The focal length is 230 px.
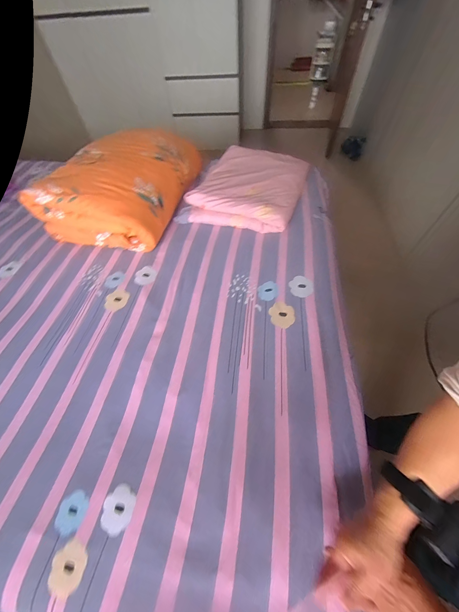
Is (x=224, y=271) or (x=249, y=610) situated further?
(x=224, y=271)

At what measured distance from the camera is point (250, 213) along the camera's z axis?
90.5 centimetres

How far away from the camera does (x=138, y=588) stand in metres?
0.398

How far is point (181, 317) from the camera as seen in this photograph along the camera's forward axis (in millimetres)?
722

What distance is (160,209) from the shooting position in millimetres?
903

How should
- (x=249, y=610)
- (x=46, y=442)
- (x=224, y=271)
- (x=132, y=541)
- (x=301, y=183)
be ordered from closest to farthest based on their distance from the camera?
1. (x=249, y=610)
2. (x=132, y=541)
3. (x=46, y=442)
4. (x=224, y=271)
5. (x=301, y=183)

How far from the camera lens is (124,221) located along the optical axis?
813mm

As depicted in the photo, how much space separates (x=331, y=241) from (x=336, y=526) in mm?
883

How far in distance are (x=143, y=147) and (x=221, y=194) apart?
39.0cm

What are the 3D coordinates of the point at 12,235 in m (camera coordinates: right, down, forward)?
(-0.878, -0.284, 0.918)

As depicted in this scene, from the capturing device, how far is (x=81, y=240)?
0.934m

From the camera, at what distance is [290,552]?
40.7 centimetres

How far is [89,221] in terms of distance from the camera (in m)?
0.838

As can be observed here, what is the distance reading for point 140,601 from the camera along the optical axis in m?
0.391

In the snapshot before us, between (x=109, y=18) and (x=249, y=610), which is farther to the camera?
(x=109, y=18)

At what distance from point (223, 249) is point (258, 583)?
87.3cm

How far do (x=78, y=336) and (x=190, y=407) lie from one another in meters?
0.530

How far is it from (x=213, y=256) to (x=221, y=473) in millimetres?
677

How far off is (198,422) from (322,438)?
30.1 centimetres

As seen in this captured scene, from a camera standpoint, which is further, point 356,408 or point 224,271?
point 224,271

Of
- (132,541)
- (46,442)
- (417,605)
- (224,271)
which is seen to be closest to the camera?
(417,605)

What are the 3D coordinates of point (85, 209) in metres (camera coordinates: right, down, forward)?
(-0.507, -0.339, 0.797)

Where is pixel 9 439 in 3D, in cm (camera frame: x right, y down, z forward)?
(-67.0, 40.7, 69.0)
